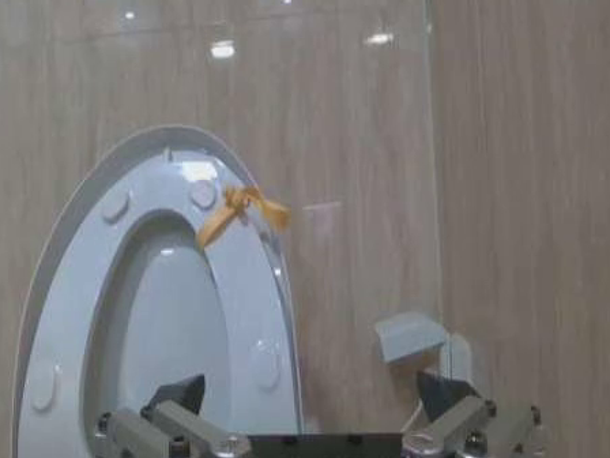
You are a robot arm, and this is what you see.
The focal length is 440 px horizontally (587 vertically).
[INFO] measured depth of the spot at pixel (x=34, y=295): 62 cm
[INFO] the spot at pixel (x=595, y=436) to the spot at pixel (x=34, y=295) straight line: 71 cm
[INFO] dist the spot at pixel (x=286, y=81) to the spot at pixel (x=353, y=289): 36 cm
